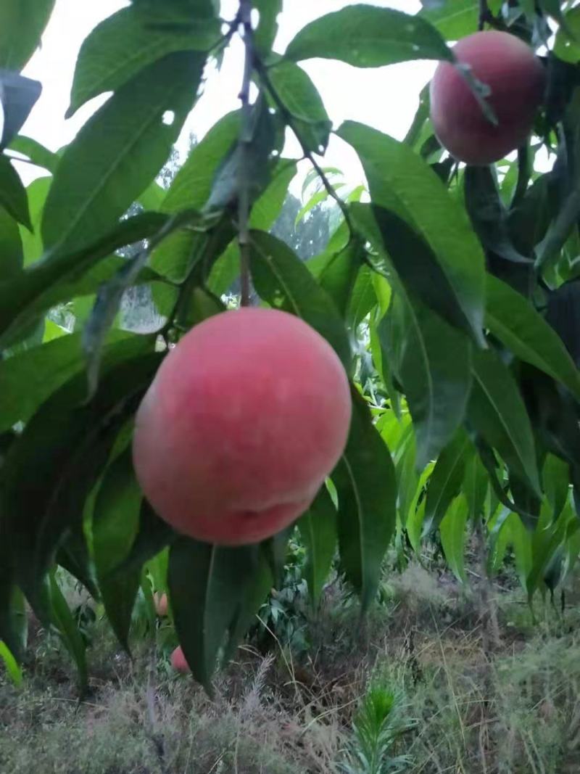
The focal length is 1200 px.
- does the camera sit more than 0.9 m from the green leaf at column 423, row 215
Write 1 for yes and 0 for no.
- 0
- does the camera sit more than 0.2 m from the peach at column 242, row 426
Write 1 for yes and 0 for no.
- 1
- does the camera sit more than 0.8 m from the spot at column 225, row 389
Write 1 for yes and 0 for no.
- 0
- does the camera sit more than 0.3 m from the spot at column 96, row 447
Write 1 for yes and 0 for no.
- 1
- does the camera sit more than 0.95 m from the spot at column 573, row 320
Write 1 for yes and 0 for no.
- 0
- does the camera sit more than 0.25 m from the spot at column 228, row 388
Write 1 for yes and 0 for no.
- 1
